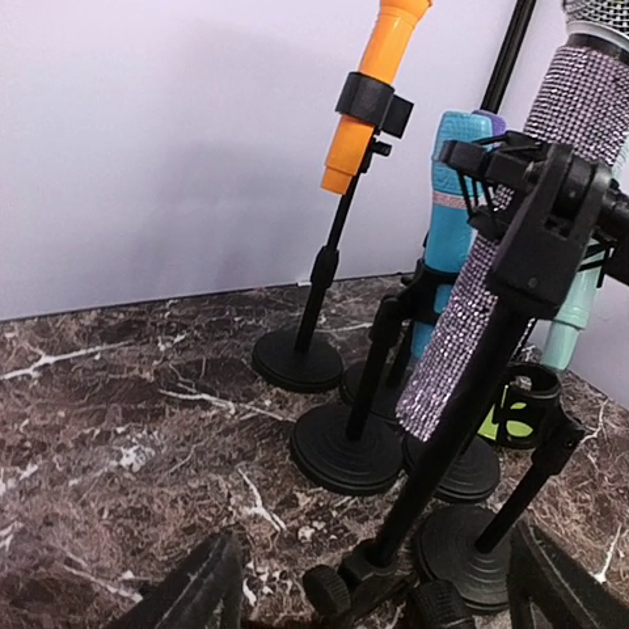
After going 60 cm forward, am I still short of the microphone at (397, 20)?
=> no
pointing at the microphone at (397, 20): required horizontal and vertical move
In centimetres, please.
=> That's 2.4 cm to the right and 18.8 cm up.
